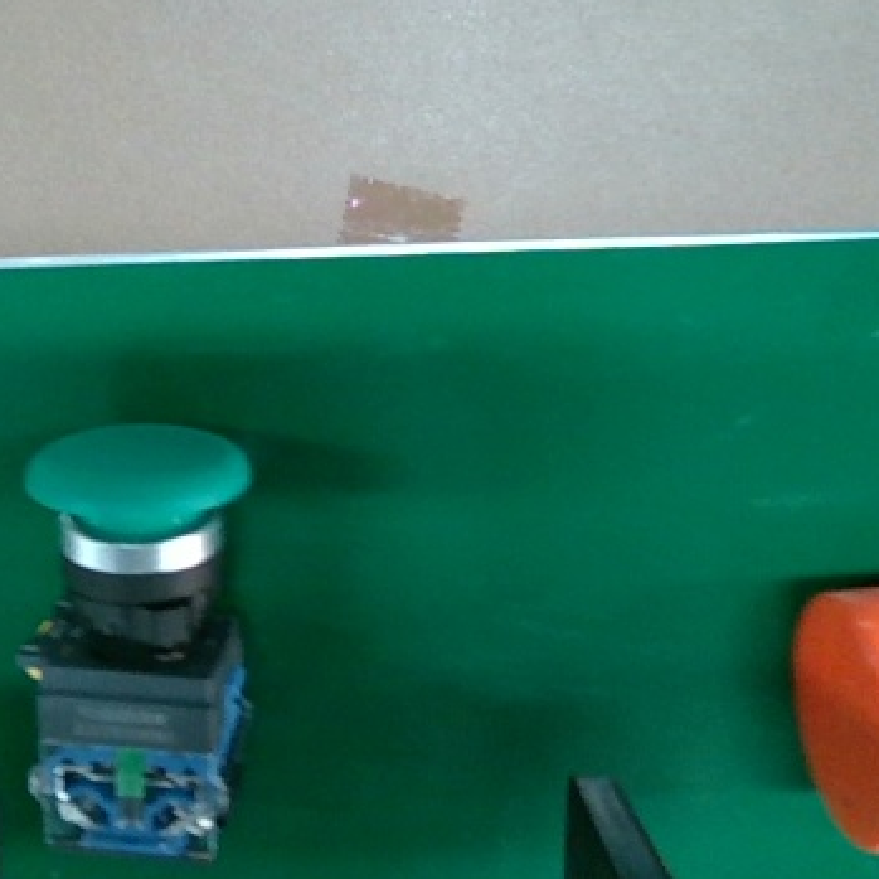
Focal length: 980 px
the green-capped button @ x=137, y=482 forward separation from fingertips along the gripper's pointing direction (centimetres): 1.7
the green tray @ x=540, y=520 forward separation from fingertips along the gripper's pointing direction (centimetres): 3.0
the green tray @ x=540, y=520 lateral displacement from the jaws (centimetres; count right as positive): 4.7
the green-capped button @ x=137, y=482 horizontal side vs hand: left
